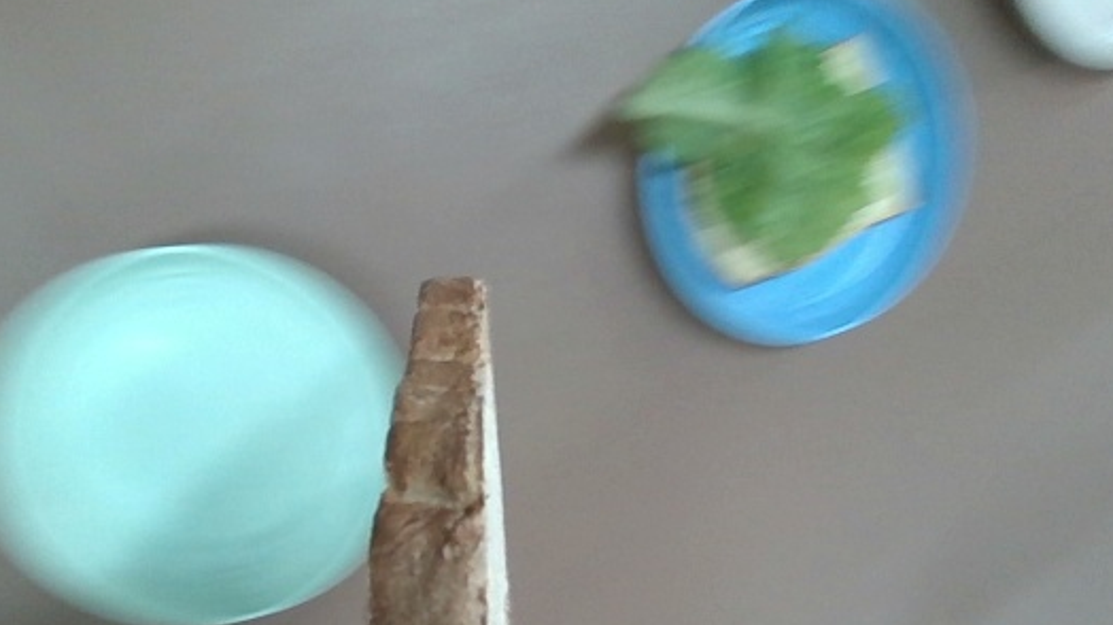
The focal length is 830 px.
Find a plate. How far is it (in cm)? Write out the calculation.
Location: (179, 407)
Edge pixels: (145, 623), (204, 245)
Size in pixels = √((204 − 145)² + (623 − 245)²) = 383 px
Real size ≈ 20.0 cm
Depth = focal length × real size / size in pixels = 830 × 20.0 / 383 = 43.3 cm
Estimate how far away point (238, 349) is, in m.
0.427
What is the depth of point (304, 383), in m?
0.439
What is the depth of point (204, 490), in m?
0.440
